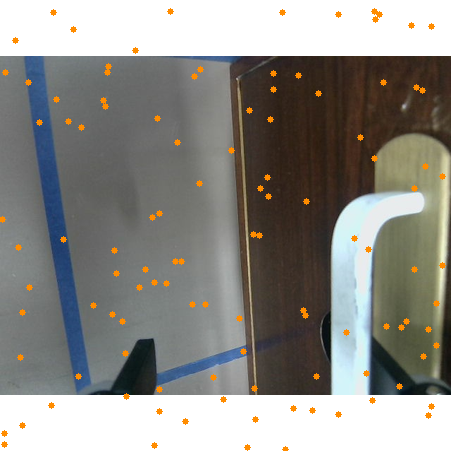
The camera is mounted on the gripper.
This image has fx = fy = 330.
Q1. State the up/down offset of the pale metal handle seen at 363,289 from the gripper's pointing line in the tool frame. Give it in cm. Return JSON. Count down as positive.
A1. {"down_cm": -4.2}

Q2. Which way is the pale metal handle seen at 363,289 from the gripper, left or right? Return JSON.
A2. {"answer": "right"}

